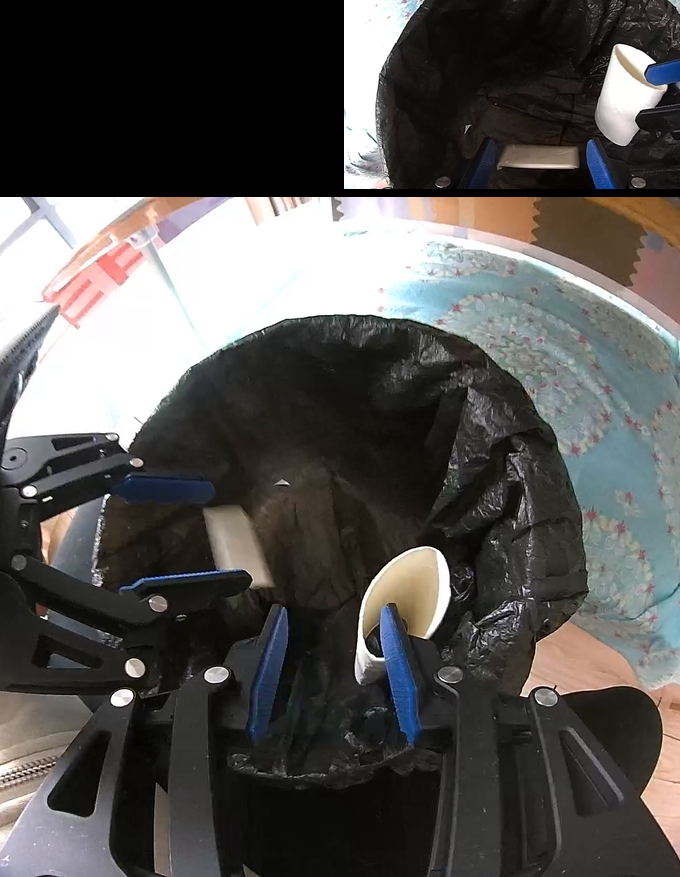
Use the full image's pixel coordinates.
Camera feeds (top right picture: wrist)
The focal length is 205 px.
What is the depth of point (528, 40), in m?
0.20
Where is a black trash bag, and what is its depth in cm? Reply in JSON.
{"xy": [535, 14], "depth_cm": 17.0}
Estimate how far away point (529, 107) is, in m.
0.23
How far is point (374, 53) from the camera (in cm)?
24.9
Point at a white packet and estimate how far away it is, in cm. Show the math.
Position in the image: (539, 157)
Endpoints: (500, 156), (579, 156)
Span in the image = 579 - 500 = 79 px
Physical span ~ 4.8 cm
Distance from the camera = focal length * physical span / span in the image = 205 * 4.8 / 79 = 12.5 cm
